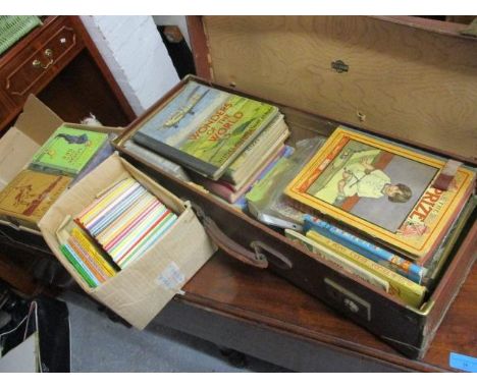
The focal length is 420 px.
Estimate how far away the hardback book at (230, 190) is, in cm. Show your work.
Opposite edges: (205, 189), (293, 147)
True size ≈ 20.7 cm
Size in pixels = √((293 - 205)² + (189 - 147)²) = 98 px
Distance from the camera = focal length · true size / size in pixels = 420 · 20.7 / 98 = 88.7 cm
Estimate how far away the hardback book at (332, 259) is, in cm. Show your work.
Opposite edges: (284, 231), (389, 289)
True size ≈ 20.0 cm
Size in pixels = √((389 - 284)² + (289 - 231)²) = 120 px
Distance from the camera = focal length · true size / size in pixels = 420 · 20.0 / 120 = 70.0 cm
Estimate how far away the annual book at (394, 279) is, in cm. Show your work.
Opposite edges: (305, 236), (424, 296)
True size ≈ 20.7 cm
Size in pixels = √((424 - 305)² + (296 - 236)²) = 133 px
Distance from the camera = focal length · true size / size in pixels = 420 · 20.7 / 133 = 65.4 cm
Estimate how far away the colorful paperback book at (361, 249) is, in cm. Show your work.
Opposite edges: (303, 220), (424, 277)
True size ≈ 21.7 cm
Size in pixels = √((424 - 303)² + (277 - 220)²) = 134 px
Distance from the camera = focal length · true size / size in pixels = 420 · 21.7 / 134 = 68.0 cm
